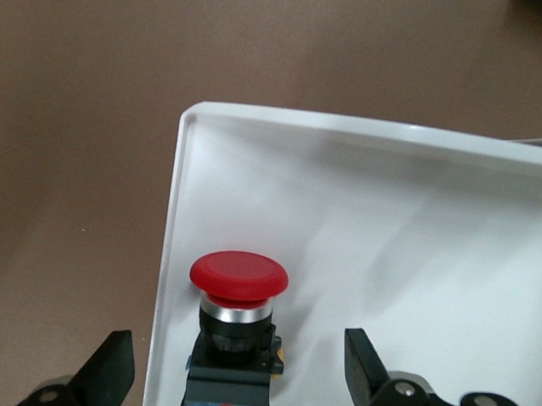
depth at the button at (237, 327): 14 cm
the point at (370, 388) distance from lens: 12 cm
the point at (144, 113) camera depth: 30 cm
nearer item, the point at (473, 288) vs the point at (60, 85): The point at (473, 288)
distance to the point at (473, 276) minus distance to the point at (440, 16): -12 cm
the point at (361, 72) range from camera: 30 cm
